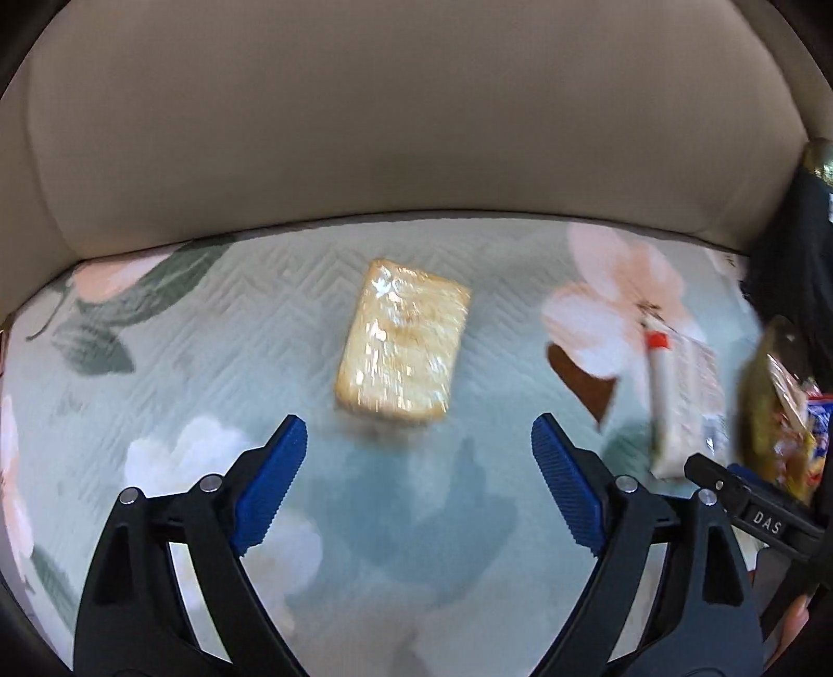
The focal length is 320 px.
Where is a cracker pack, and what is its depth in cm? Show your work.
Pixel: (402, 344)
Edges: (385, 418), (422, 270)
Size in the image = sqrt((422 - 385)^2 + (418 - 270)^2) = 153 px
Physical size ≈ 7.6 cm
Distance = focal length * physical size / size in the image = 320 * 7.6 / 153 = 15.9 cm
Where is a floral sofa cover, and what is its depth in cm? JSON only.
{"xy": [249, 323], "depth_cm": 17.8}
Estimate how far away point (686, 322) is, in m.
0.246
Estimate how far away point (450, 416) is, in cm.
17.7
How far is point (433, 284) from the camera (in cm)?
16.3
